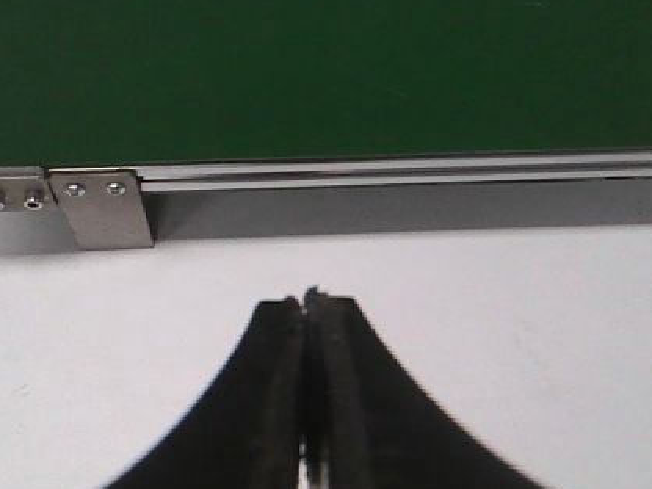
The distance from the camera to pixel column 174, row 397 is 0.338m.
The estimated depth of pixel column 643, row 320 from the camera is 0.370m.
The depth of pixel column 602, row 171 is 0.332m.
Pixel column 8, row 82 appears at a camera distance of 0.316m.
